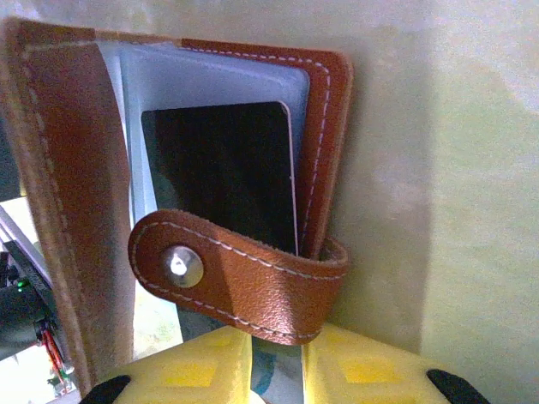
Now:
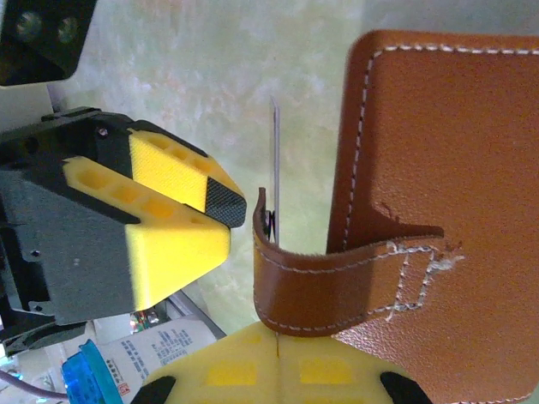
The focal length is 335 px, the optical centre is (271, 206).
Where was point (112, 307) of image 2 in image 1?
moved
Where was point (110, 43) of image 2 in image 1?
out of view
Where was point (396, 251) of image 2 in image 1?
moved
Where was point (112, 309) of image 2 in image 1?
moved
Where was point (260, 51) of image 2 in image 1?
out of view
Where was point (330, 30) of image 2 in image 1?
out of view
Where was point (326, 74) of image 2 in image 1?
out of view
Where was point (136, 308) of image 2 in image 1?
moved
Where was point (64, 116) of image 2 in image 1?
moved
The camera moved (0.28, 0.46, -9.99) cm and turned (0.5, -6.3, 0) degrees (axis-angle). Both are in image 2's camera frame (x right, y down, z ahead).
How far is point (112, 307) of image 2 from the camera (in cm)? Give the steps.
Same point in image 1: it moved, so can't triangulate
Estimated depth ≈ 11.4 cm
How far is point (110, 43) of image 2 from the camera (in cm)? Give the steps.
Same point in image 1: out of view, so can't triangulate
Estimated depth ≈ 32.1 cm
